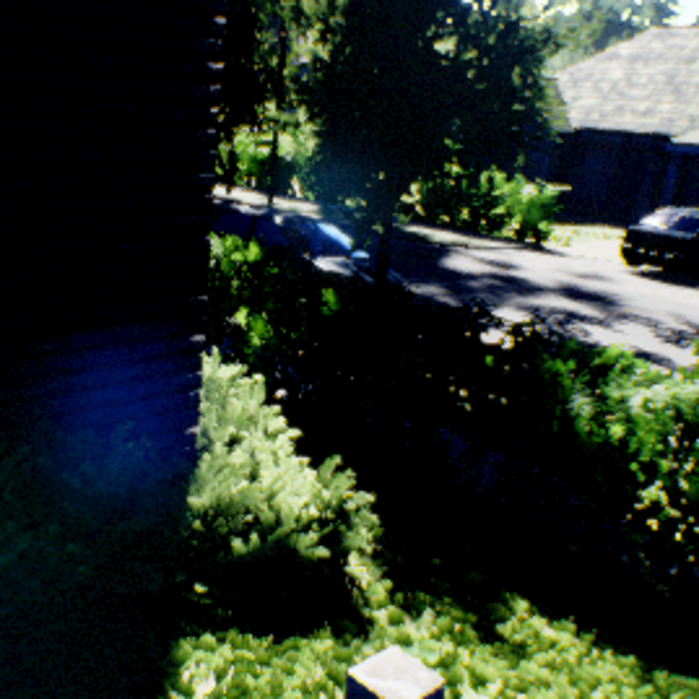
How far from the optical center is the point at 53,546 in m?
3.38

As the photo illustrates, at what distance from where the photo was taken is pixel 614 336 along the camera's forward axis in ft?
51.0

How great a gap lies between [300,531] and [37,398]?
1.65m

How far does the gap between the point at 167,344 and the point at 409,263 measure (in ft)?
52.9

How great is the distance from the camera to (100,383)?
4.35 meters

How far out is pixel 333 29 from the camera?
434 inches

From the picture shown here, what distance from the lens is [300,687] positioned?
3836 millimetres

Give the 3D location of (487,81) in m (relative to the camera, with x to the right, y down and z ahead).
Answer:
(1.76, -3.56, 11.14)

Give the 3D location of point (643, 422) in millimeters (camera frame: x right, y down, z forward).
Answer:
(2054, 502, 6356)

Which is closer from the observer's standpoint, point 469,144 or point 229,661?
point 229,661

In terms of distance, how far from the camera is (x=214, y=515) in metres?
4.44

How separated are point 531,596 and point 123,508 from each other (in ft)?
11.5

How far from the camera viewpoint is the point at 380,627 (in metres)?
4.83

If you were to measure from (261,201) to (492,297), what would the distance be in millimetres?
13594

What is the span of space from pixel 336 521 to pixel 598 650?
2043mm

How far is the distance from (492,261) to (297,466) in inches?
681

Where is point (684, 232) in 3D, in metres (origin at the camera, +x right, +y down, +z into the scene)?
(8.02, -2.93, 21.47)

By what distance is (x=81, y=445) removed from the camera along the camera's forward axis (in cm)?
380

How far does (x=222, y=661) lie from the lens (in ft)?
12.2
